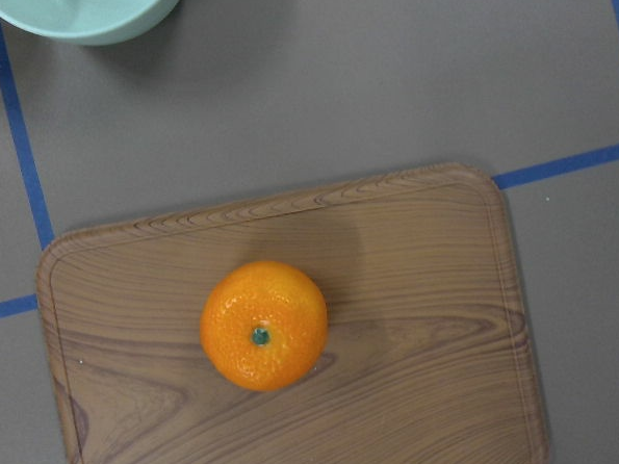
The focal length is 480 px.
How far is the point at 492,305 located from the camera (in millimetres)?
299

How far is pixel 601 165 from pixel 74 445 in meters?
0.384

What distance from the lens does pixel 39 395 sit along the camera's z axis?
31.5 cm

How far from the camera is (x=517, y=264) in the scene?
12.19 inches

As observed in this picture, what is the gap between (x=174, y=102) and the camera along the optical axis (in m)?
0.318

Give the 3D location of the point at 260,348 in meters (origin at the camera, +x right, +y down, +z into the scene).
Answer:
(-0.025, 0.060, 0.251)

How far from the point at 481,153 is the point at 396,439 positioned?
0.190m

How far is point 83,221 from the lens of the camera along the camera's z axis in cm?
31.7

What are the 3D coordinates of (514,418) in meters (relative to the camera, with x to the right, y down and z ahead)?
(0.129, 0.118, 0.303)

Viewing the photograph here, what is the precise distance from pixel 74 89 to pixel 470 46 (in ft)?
0.857

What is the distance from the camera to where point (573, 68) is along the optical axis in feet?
1.025

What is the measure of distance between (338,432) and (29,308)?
0.214 meters

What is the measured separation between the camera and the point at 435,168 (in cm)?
30.7

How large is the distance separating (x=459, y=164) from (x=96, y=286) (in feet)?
0.797

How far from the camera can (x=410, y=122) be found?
12.36 inches

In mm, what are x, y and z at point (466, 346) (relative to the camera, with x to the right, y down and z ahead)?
(98, 72, 301)

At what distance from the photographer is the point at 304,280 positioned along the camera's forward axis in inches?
10.55

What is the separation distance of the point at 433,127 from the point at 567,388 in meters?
0.189
